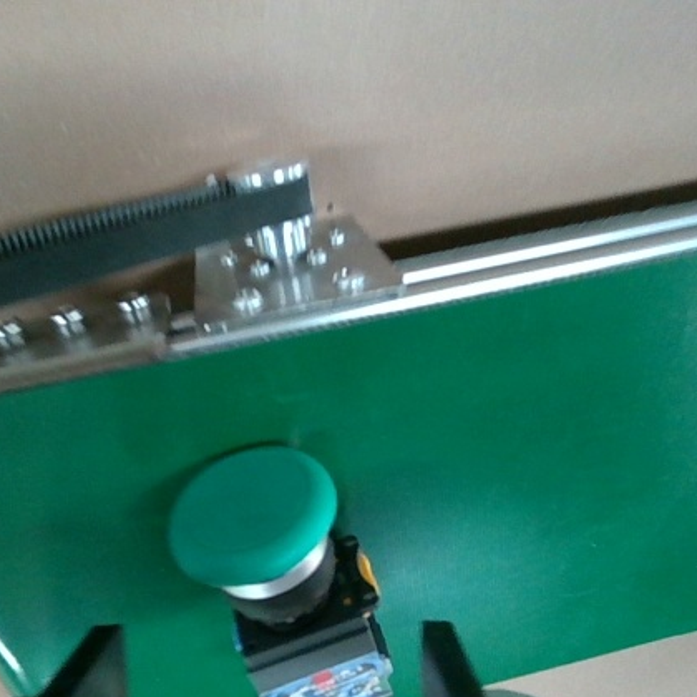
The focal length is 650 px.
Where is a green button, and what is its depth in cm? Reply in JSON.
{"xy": [256, 510], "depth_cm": 16.0}
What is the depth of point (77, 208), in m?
0.190
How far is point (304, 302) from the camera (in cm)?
14.9
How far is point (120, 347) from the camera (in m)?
0.144
